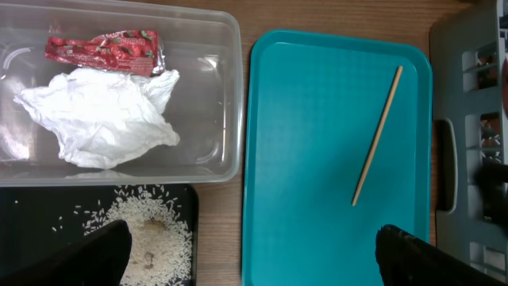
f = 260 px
**Question:** How far must the jaws travel forward to reach the level of the red wrapper?
**Answer:** 26.7 centimeters.

**Question:** How far to the side of the end effector does the red wrapper lie?
**Answer:** Left by 16.3 centimeters.

**Question:** Which direction along the image's vertical axis must the gripper shift to point at the black tray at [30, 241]?
**Answer:** Down.

**Question:** Should you shift left or right to be lined up with the black tray?
**Answer:** Left.

**Question:** For the red wrapper, give the up-or-down offset from the gripper's boresight in the wrist image.
**Answer:** Up by 3.5 centimeters.

